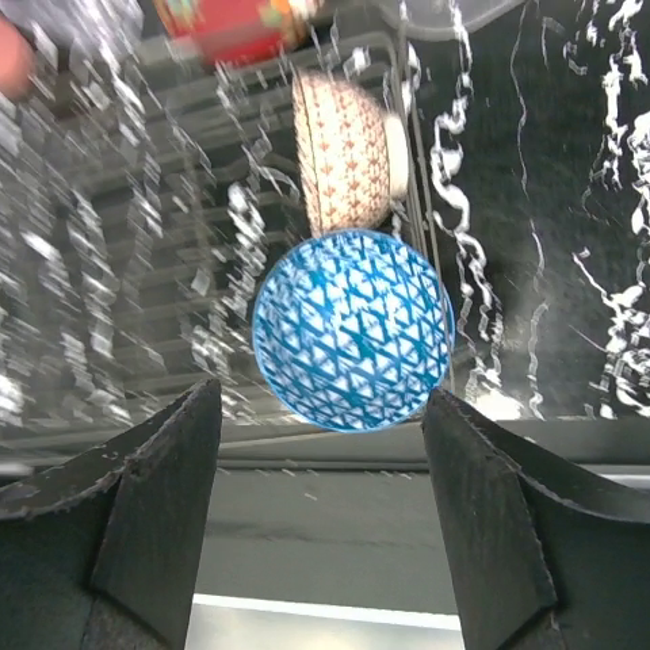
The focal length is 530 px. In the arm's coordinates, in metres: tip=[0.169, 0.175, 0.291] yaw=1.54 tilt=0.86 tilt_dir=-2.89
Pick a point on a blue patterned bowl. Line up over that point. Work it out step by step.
Blue patterned bowl: at (354, 324)
Spot straight below the gripper: (408, 351)
Gap right in the image ≈ -0.027 m
Gap up in the image ≈ 0.015 m
Image right, in the arm's axes = (cos(yaw), sin(yaw)) = (cos(1.54), sin(1.54)) = (0.031, 1.000)
Image up, in the arm's axes = (-sin(yaw), cos(yaw)) = (-1.000, 0.031)
Move = gap right · image right + gap up · image up = -0.027 · (0.031, 1.000) + 0.015 · (-1.000, 0.031) = (-0.016, -0.027) m
New position = tip + move = (0.169, 0.175) + (-0.016, -0.027) = (0.153, 0.148) m
Length of the move = √((-0.016)² + (-0.027)²) = 0.031 m
Lined up before moving (within 0.02 m)? 0.031 ≥ 0.02, so no
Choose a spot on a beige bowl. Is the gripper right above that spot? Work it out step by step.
Beige bowl: at (354, 155)
Spot straight below the gripper: (408, 351)
Gap right in the image ≈ -0.031 m
Gap up in the image ≈ 0.111 m
Image right, in the arm's axes = (cos(yaw), sin(yaw)) = (cos(1.54), sin(1.54)) = (0.031, 1.000)
Image up, in the arm's axes = (-sin(yaw), cos(yaw)) = (-1.000, 0.031)
Move = gap right · image right + gap up · image up = -0.031 · (0.031, 1.000) + 0.111 · (-1.000, 0.031) = (-0.112, -0.028) m
New position = tip + move = (0.169, 0.175) + (-0.112, -0.028) = (0.057, 0.147) m
Length of the move = √((-0.112)² + (-0.028)²) = 0.115 m
Lined up (within 0.02 m)? 0.115 ≥ 0.02, so no
